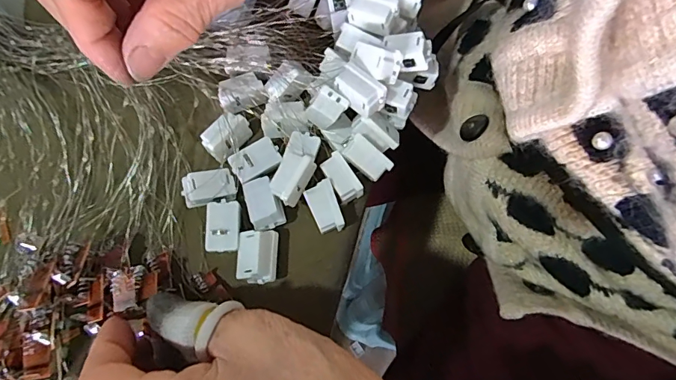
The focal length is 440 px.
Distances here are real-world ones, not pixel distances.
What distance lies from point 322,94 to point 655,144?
0.14 metres

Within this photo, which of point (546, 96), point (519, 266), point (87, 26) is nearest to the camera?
point (87, 26)

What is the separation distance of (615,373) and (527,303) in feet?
0.19

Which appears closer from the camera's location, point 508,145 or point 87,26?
point 87,26

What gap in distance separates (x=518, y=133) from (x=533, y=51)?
38mm

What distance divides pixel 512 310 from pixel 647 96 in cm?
17.1

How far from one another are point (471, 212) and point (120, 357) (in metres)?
0.22

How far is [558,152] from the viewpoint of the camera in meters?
0.21

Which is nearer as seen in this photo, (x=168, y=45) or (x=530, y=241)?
(x=168, y=45)

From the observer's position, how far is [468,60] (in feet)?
1.01

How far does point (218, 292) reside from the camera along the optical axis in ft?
0.74

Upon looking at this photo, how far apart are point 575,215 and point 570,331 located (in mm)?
72

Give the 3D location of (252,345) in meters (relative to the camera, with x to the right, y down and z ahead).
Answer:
(-0.033, 0.059, 0.168)

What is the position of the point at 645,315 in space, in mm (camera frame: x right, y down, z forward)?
(175, 71, 250)

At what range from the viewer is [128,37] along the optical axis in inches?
6.88

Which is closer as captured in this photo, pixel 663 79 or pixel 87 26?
pixel 663 79

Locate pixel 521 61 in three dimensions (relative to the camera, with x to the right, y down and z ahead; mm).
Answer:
(87, -61, 207)

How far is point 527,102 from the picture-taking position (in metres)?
0.20

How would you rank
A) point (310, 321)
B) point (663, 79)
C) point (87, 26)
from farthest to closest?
1. point (310, 321)
2. point (87, 26)
3. point (663, 79)

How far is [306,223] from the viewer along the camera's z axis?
0.800 ft

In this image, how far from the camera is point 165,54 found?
0.18 metres

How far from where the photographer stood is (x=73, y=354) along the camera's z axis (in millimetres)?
220

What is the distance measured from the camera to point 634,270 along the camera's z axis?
0.831 ft
